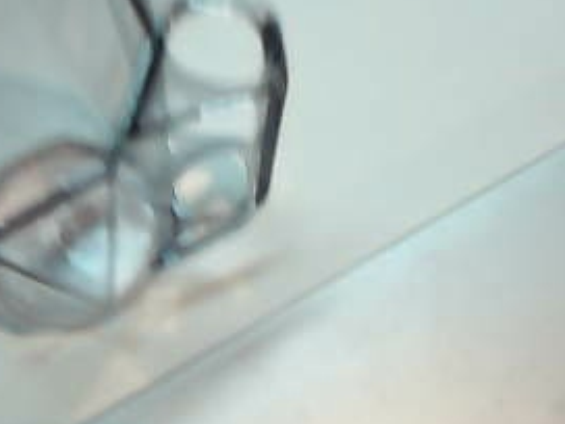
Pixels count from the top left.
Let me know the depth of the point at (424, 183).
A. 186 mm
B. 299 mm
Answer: B. 299 mm
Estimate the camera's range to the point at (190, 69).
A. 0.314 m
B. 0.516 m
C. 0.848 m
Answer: A. 0.314 m
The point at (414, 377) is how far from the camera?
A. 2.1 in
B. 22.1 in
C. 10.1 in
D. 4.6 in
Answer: C. 10.1 in
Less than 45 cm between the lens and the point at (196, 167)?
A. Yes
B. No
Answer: A. Yes
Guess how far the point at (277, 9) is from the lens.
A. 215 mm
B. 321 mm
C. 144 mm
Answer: B. 321 mm
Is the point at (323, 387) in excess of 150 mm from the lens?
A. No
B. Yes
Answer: B. Yes
